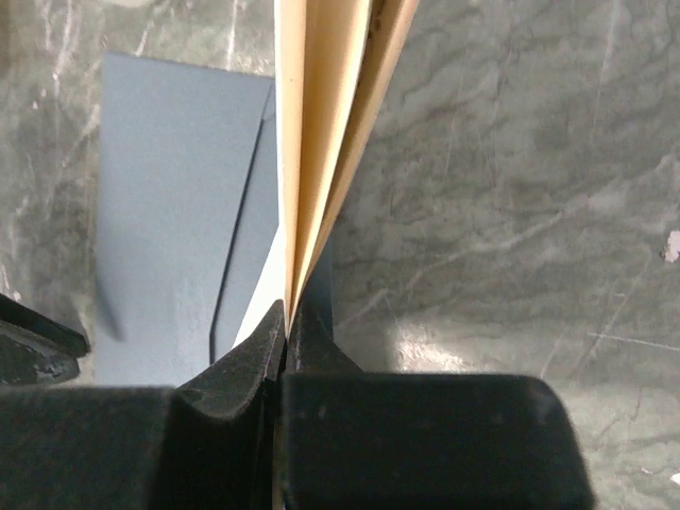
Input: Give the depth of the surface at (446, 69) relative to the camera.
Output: Around 141 millimeters.
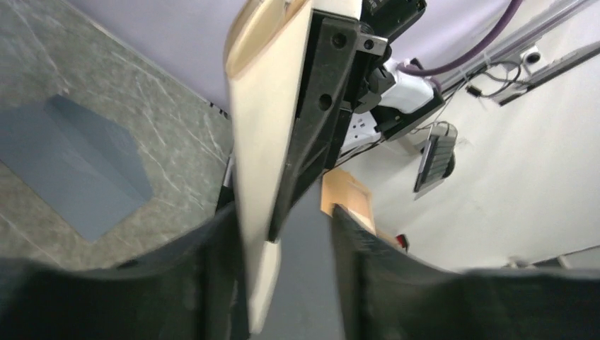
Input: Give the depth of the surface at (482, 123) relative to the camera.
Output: Around 1091 millimeters.
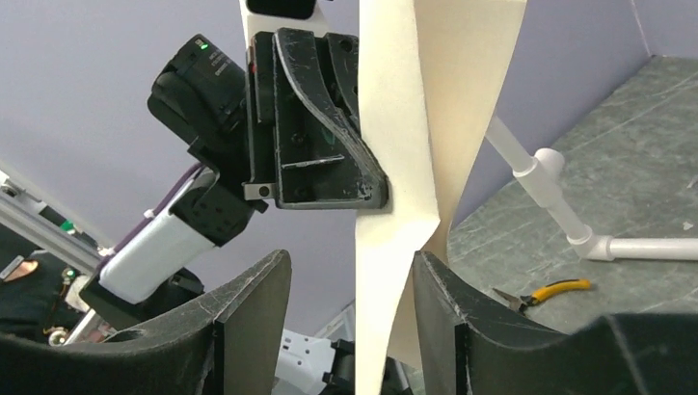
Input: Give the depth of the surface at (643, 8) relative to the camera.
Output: Around 732 millimeters.
